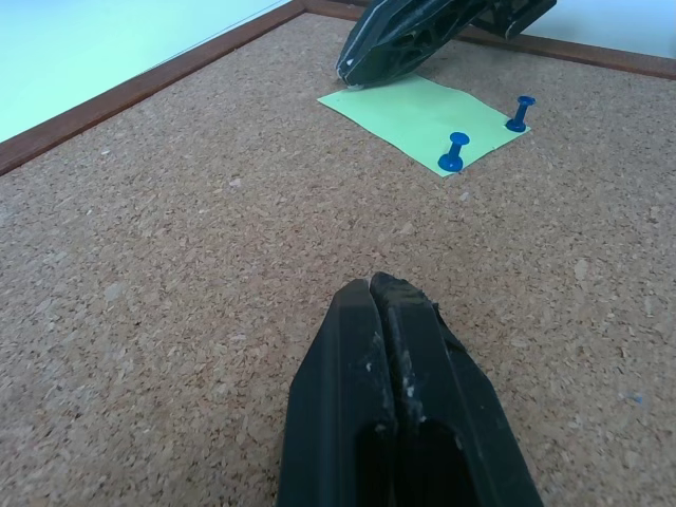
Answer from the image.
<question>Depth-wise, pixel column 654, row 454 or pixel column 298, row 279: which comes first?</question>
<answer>pixel column 654, row 454</answer>
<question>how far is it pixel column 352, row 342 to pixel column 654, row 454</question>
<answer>That's roughly 2.6 in.</answer>
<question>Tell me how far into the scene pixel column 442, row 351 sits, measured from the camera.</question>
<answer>Around 2.7 in.</answer>
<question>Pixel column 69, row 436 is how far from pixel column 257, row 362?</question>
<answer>1.6 in</answer>
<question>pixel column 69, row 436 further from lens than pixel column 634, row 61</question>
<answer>No.</answer>
